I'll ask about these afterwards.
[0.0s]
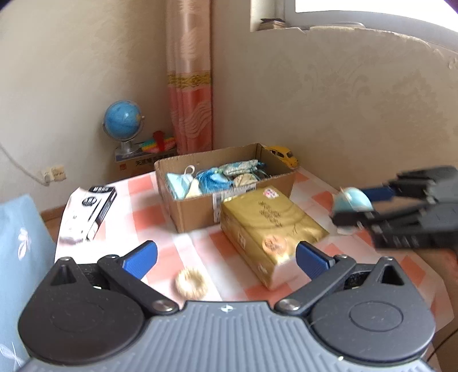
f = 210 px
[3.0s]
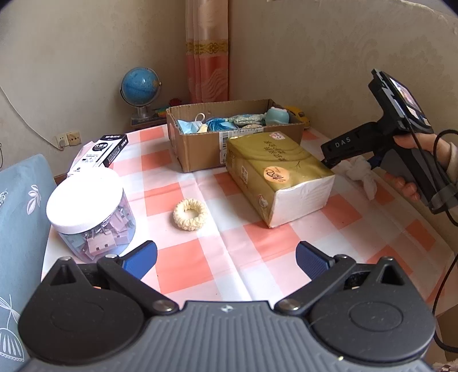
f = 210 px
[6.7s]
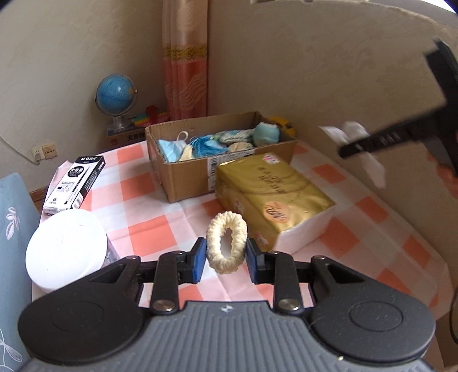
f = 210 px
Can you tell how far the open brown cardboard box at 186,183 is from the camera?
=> Around 29.0 cm.
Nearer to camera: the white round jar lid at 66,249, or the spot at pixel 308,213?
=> The white round jar lid at 66,249.
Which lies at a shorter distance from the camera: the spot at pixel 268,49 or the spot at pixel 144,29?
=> The spot at pixel 268,49.
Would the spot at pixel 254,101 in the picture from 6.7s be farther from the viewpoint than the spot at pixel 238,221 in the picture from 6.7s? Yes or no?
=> Yes.
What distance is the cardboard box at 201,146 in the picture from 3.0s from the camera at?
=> Around 31.1 cm.
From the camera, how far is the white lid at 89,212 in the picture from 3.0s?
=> Around 17.6 cm.
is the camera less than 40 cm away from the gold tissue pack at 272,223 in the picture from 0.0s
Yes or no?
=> Yes.
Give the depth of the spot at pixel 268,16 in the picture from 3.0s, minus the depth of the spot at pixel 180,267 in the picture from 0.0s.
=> 21.3 cm.
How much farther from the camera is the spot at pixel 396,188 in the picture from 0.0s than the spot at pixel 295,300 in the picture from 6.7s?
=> 12.3 cm.
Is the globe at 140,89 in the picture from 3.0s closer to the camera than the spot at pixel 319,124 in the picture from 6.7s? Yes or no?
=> No.
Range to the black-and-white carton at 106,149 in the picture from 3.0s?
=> Around 37.1 cm.
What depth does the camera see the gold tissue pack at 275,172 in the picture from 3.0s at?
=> Around 23.7 cm.
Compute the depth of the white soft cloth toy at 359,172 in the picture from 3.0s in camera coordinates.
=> Around 30.6 cm.
